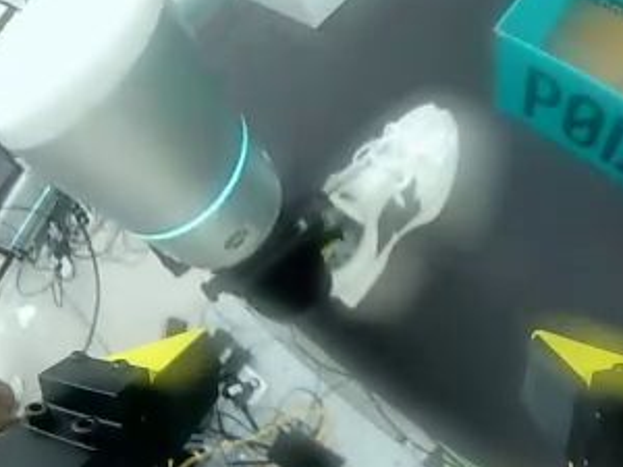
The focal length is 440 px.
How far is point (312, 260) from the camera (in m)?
0.34
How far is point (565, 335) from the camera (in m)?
0.46
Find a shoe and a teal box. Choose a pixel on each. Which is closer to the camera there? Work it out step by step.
Shoe: pixel (393, 189), depth ≈ 50.6 cm
Teal box: pixel (605, 127), depth ≈ 45.6 cm
Compare the depths: 45.6 < 50.6
Closer: teal box
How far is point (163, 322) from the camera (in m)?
1.43
